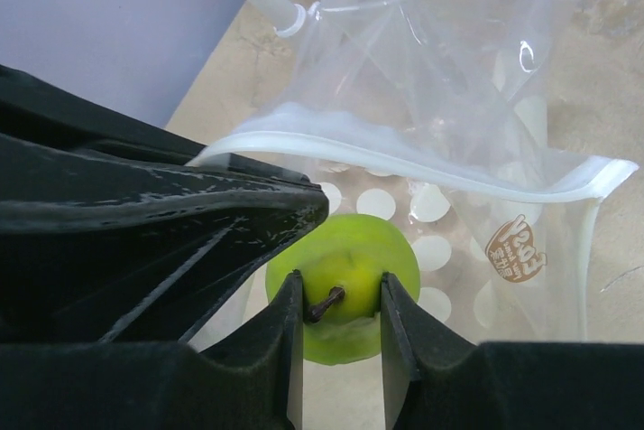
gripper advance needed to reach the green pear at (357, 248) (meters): 0.01
